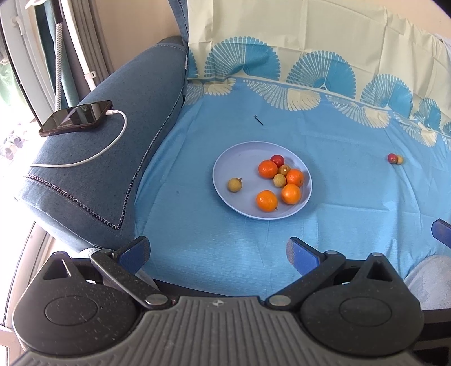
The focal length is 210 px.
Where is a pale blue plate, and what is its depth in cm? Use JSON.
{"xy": [240, 160], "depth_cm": 43.7}
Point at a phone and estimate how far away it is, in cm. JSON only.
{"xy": [83, 117], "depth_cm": 29.5}
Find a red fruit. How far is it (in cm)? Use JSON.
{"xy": [278, 159], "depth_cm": 41.8}
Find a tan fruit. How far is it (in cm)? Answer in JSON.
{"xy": [279, 179], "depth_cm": 38.8}
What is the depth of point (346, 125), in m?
0.528
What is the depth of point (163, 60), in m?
0.518
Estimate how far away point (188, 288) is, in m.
0.299
